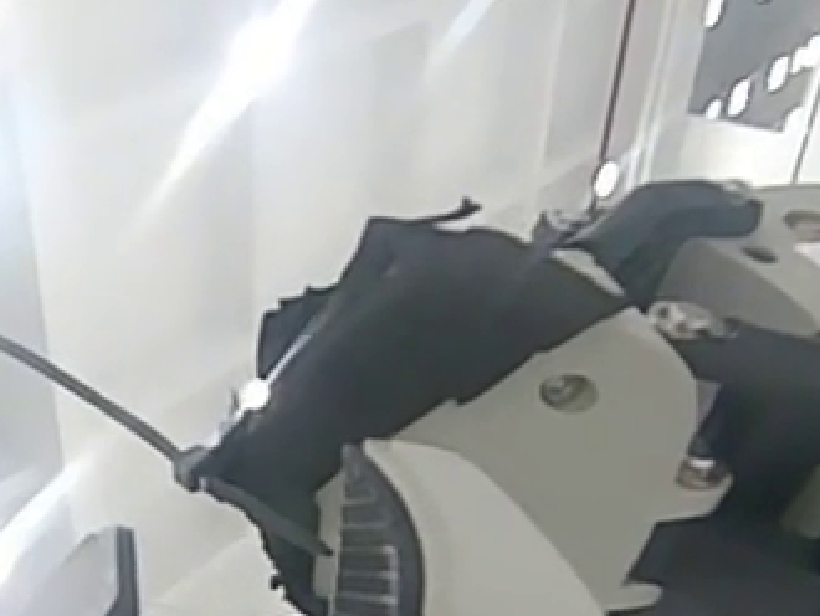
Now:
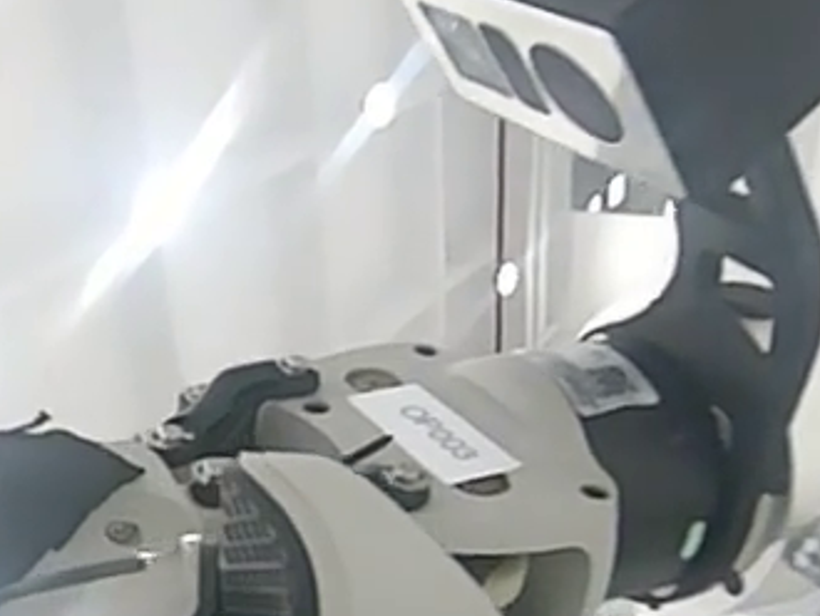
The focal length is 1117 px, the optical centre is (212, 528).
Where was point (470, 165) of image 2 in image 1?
[589, 51]
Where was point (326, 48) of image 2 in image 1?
out of view
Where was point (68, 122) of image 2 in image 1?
out of view
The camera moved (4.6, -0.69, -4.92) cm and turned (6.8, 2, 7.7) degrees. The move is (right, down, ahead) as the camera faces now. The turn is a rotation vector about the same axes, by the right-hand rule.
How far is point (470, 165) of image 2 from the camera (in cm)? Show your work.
Same point in image 1: (589, 51)
Lens distortion: small
Without the rotation = (589, 51) rotated by (-6.8, -2, -7.7) degrees = (476, 164)
Shift in x = 476 - 470 = 6 px, too small to triangulate
Depth by eye ≈ 844.1 cm
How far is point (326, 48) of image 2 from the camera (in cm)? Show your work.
Same point in image 1: out of view, so can't triangulate
Depth by eye ≈ 722.4 cm
